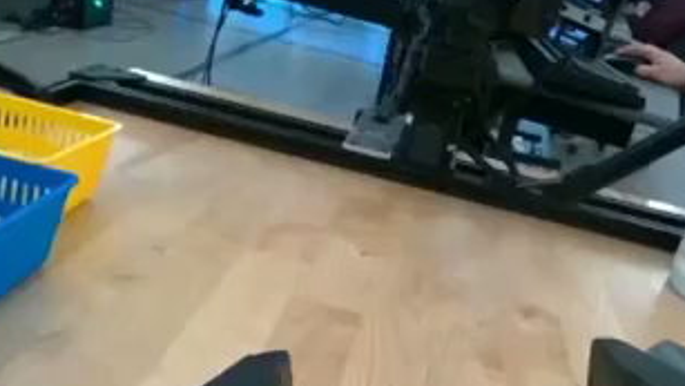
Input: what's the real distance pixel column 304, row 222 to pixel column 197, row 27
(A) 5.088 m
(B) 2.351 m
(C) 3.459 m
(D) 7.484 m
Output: A
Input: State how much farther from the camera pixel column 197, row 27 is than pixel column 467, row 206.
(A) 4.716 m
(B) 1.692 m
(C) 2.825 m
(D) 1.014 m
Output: A
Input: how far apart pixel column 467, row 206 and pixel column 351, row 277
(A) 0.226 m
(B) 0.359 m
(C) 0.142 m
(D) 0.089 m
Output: A
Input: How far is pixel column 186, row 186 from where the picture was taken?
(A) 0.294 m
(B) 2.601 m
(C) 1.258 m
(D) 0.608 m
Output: D
